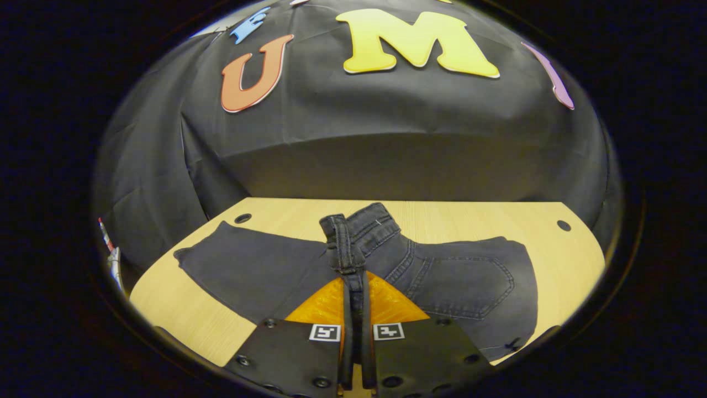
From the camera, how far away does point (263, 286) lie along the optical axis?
0.662 feet

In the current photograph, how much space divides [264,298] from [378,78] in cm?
49.0

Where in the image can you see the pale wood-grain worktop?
(182, 315)

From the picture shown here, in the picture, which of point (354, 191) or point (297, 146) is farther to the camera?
point (354, 191)

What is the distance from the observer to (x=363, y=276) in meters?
0.124

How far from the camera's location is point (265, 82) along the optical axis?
1.098 ft

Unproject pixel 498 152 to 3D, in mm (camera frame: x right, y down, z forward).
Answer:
(343, -137, 299)

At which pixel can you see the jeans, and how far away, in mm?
(453,281), 172 mm

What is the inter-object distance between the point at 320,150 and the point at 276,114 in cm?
17.5

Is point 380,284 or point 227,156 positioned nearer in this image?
point 380,284

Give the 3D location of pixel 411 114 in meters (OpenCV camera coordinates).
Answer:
(0.120, -0.214, 0.315)

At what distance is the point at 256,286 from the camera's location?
19.8 cm

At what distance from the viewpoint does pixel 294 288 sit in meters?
0.202

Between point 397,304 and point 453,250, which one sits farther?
point 453,250

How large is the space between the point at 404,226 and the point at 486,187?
0.260 metres

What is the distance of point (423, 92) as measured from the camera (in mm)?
280

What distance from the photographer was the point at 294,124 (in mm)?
388

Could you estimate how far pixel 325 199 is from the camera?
0.515 meters

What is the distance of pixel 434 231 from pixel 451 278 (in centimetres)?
16.8
